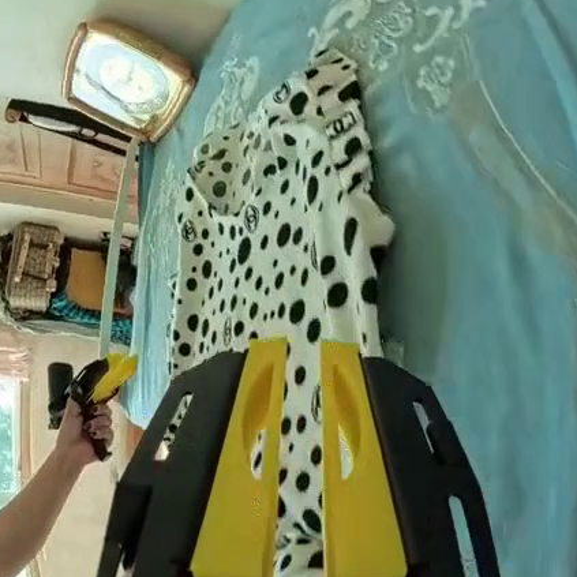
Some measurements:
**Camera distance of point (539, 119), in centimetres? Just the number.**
22.0

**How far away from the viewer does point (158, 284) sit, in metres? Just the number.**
0.985

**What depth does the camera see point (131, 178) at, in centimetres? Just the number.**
130.2

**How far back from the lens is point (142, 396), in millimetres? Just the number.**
959

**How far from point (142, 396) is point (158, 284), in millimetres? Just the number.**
305

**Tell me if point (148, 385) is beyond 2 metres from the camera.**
nope

